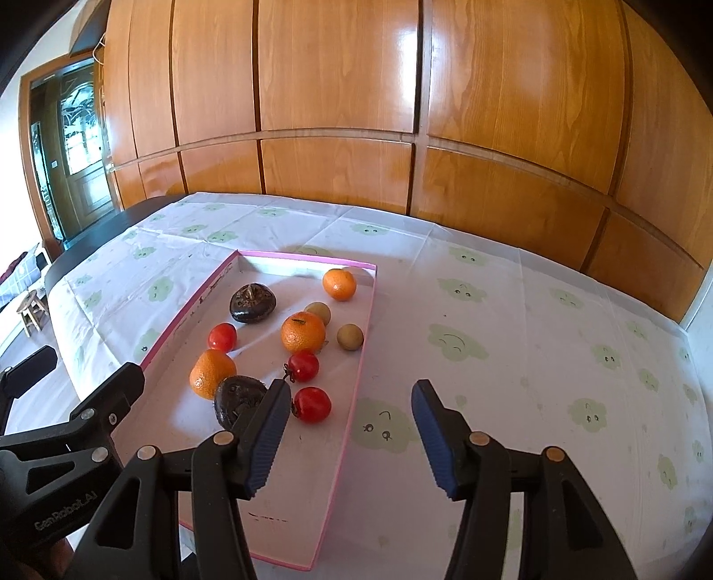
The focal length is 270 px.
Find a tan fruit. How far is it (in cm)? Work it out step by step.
Location: (350, 337)
Endpoints: (340, 327), (360, 347)
Apparent size = √((360 - 340)² + (347 - 327)²) = 28 px
Real size ≈ 2.5 cm
Distance = focal length · real size / apparent size = 270 · 2.5 / 28 = 24.1 cm
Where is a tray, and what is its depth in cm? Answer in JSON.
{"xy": [285, 518], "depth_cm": 13.9}
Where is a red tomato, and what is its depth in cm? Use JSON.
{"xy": [310, 405], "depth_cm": 18.6}
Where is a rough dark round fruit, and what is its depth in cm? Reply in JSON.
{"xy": [251, 304], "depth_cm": 25.8}
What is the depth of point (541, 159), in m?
0.329
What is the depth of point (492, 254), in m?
0.405
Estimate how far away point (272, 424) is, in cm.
8.6
